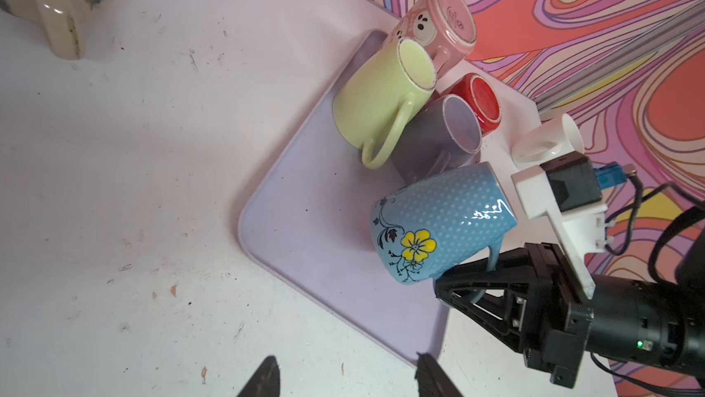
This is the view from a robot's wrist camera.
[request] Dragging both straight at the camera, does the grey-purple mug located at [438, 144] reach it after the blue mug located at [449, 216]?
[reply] yes
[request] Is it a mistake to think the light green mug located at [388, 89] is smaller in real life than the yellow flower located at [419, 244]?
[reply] yes
